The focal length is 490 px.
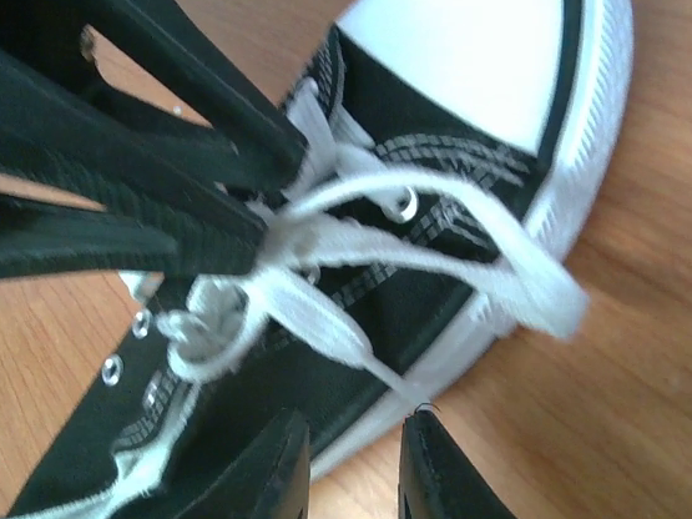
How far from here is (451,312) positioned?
109mm

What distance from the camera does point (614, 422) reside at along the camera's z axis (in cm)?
10.9

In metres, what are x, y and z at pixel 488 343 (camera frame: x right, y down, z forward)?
(0.034, 0.020, 0.117)

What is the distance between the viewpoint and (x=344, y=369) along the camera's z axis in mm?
118

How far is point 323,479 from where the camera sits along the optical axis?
0.14m

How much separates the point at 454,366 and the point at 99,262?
0.262 ft

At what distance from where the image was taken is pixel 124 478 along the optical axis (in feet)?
0.43

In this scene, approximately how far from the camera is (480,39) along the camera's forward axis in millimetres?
108

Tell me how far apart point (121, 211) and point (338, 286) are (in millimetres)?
57

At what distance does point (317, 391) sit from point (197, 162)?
0.06 metres

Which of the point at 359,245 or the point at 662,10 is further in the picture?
the point at 662,10

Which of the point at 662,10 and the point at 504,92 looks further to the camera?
the point at 662,10

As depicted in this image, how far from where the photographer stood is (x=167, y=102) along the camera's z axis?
9.14 inches

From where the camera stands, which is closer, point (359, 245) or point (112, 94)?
point (359, 245)

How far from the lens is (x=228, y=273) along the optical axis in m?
0.09

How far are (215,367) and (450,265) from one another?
55 mm

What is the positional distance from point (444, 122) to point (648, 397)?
0.251 feet

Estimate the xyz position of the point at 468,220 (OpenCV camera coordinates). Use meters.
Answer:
(0.027, -0.009, 0.107)

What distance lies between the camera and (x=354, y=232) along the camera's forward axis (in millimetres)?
105

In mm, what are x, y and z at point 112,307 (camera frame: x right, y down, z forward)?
(-101, 21, 212)

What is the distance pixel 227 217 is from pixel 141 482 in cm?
8.4
